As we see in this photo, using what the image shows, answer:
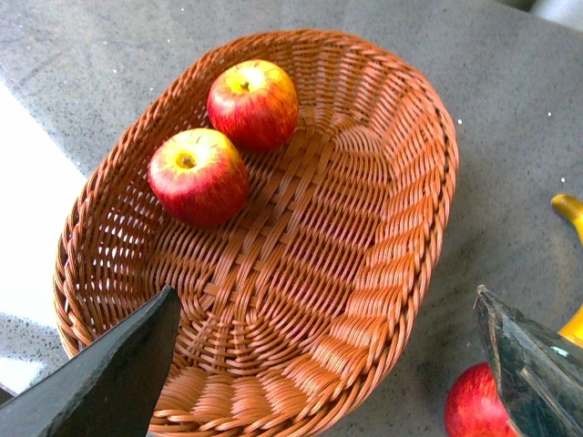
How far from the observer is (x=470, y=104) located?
39.6 cm

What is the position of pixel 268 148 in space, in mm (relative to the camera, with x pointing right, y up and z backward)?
(-19, 63, -306)

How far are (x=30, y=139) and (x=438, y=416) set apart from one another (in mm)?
433

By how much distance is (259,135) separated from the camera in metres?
0.286

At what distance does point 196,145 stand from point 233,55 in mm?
111

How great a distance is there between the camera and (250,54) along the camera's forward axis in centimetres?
32.7

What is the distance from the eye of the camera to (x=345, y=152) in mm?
335

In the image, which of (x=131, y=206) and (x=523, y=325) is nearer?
(x=523, y=325)

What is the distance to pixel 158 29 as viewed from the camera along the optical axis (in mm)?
434

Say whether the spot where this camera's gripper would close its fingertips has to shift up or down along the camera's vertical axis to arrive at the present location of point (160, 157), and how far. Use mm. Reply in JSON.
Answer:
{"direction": "up", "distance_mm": 68}

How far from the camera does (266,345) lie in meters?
0.258

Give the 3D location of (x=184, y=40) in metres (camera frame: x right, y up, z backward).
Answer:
(-0.126, 0.216, -0.426)

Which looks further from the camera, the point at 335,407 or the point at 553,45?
the point at 553,45

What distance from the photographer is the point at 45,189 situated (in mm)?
327

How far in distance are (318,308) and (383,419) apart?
0.090 meters

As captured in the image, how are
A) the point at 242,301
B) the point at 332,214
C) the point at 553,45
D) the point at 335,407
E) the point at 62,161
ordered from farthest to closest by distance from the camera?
1. the point at 553,45
2. the point at 62,161
3. the point at 332,214
4. the point at 242,301
5. the point at 335,407

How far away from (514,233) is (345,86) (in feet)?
0.678

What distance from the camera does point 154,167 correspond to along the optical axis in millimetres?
257

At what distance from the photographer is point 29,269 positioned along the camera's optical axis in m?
0.291

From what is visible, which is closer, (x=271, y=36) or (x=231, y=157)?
(x=231, y=157)

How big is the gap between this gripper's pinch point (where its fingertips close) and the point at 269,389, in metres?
0.156

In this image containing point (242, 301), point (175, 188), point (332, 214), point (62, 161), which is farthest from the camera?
point (62, 161)

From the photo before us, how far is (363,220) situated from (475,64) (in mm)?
276

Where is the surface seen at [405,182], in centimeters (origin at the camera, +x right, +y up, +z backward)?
(9.5, 3.4, -30.0)

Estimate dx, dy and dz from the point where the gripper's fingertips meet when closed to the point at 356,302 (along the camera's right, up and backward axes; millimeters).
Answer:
(38, -36, -160)

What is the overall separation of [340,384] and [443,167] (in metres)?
0.167

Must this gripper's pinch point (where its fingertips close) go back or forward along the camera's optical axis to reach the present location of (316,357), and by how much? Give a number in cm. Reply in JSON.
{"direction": "forward", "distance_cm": 14.3}
